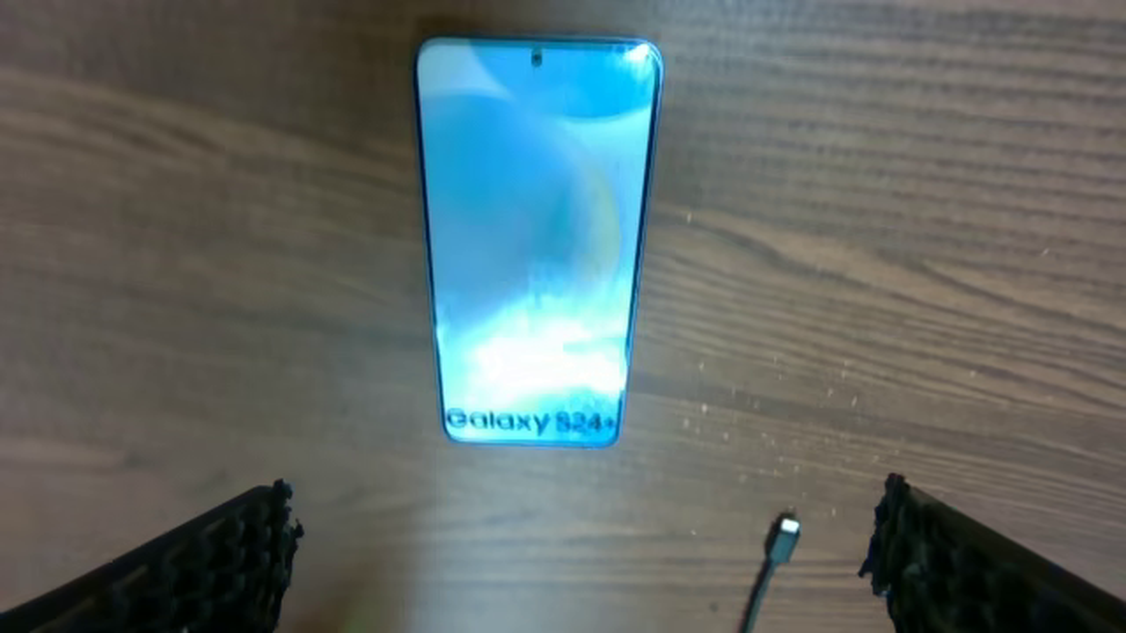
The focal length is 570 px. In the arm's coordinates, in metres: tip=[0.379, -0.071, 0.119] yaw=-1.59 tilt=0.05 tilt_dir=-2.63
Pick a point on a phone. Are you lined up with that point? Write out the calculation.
Phone: pixel (537, 106)
Going straight down, the gripper lands at: (553, 251)
Error right in the picture ≈ -0.005 m
Error up in the picture ≈ 0.048 m
Picture right, in the arm's axes = (cos(yaw), sin(yaw)) = (cos(-1.59), sin(-1.59)) = (-0.019, -1.000)
Picture up, in the arm's axes = (-sin(yaw), cos(yaw)) = (1.000, -0.019)
Move = error right × picture right + error up × picture up = -0.005 × (-0.019, -1.000) + 0.048 × (1.000, -0.019) = (0.048, 0.004) m
New position = tip + move = (0.379, -0.071) + (0.048, 0.004) = (0.427, -0.067) m
Distance to move = √(0.048² + 0.004²) = 0.048 m
Lined up (within 0.02 m)? 0.048 ≥ 0.02, so no
